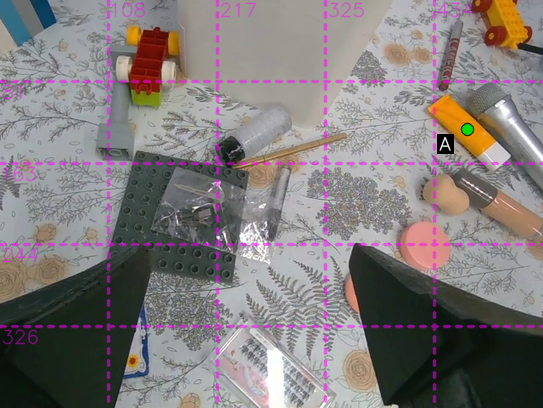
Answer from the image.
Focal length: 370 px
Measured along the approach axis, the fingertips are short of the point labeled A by 30.2 centimeters.
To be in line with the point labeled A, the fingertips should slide 28.3 centimeters right.
